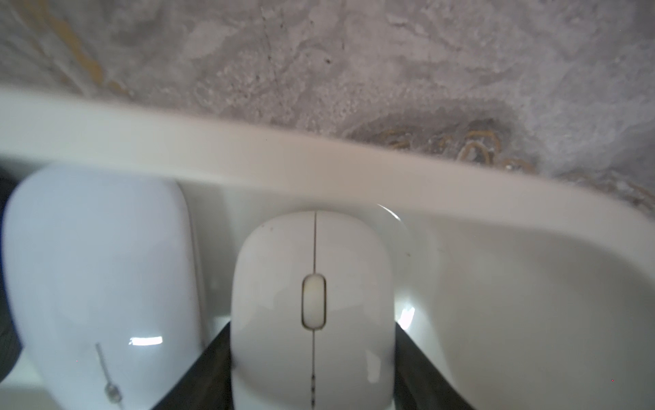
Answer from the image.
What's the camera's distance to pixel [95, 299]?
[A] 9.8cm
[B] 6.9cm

[B]

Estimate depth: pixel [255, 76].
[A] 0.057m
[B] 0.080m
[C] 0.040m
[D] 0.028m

[B]

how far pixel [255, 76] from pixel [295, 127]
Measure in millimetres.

21mm.

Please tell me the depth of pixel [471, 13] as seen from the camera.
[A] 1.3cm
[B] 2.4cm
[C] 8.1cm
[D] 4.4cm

[C]

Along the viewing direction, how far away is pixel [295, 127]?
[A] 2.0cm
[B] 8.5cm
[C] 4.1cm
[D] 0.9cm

[B]

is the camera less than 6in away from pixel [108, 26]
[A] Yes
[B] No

[A]

